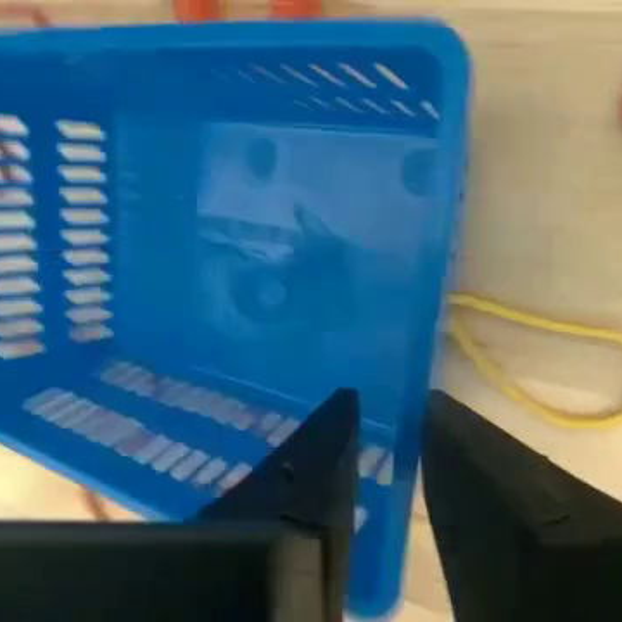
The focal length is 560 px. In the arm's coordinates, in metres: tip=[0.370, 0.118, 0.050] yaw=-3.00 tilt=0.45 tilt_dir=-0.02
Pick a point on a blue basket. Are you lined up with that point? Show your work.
Blue basket: at (197, 175)
Going straight down, the gripper lands at: (469, 327)
Error right in the picture ≈ -0.089 m
Error up in the picture ≈ 0.040 m
Picture right, in the arm's axes = (cos(yaw), sin(yaw)) = (cos(-3.00), sin(-3.00)) = (-0.990, -0.141)
Picture up, in the arm's axes = (-sin(yaw), cos(yaw)) = (0.141, -0.990)
Move = error right × picture right + error up × picture up = -0.089 × (-0.990, -0.141) + 0.040 × (0.141, -0.990) = (0.094, -0.027) m
New position = tip + move = (0.370, 0.118) + (0.094, -0.027) = (0.464, 0.091) m
Distance to move = √(0.094² + (-0.027)²) = 0.098 m
Lined up (within 0.02 m)? 0.098 ≥ 0.02, so no
